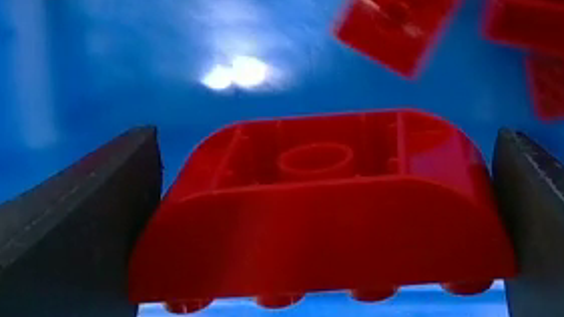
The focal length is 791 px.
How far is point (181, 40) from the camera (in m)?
0.296
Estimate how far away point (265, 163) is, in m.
0.139
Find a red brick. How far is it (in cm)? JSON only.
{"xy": [318, 213], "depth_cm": 11.6}
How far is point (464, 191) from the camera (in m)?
0.116
